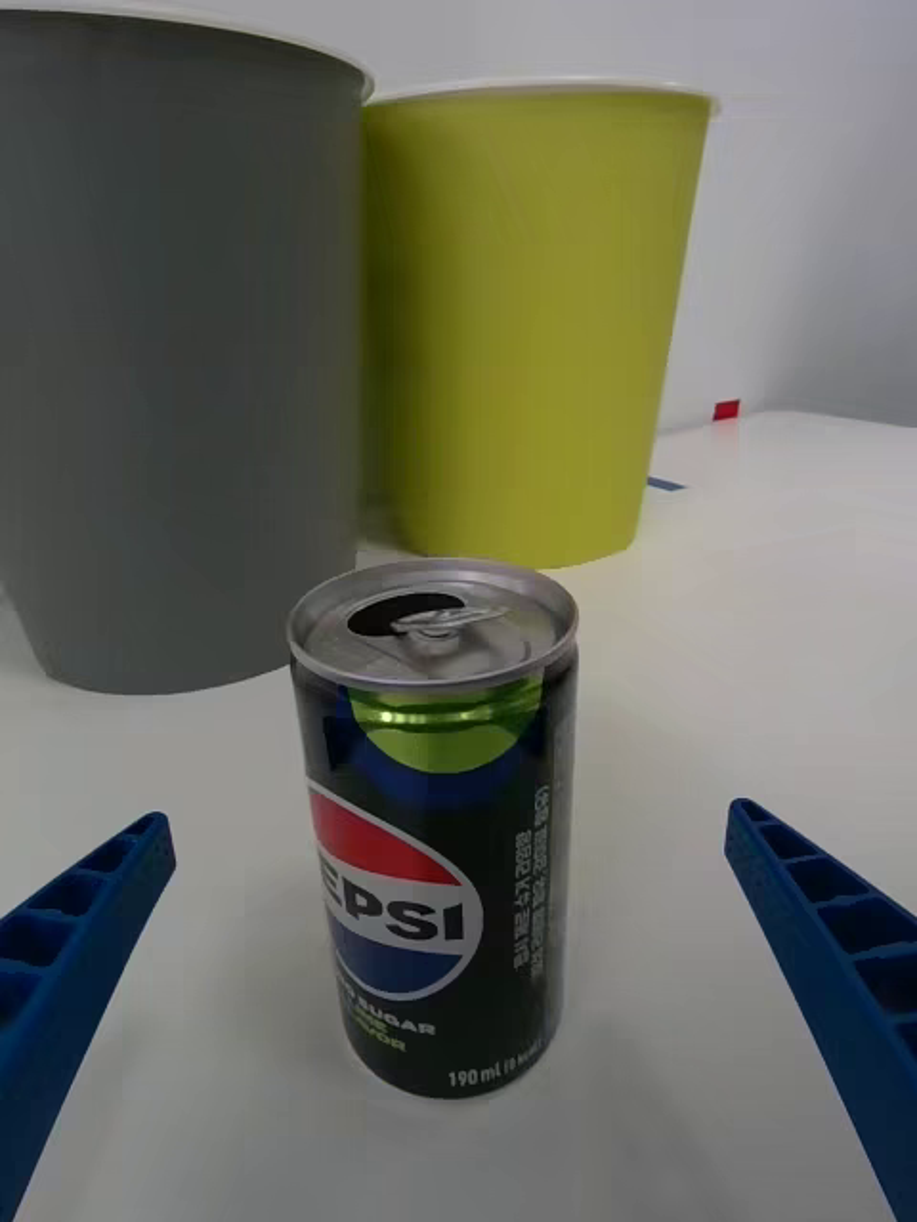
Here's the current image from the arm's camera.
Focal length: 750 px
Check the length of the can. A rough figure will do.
113 millimeters
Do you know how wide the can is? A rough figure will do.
48 millimeters
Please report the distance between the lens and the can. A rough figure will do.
124 millimeters
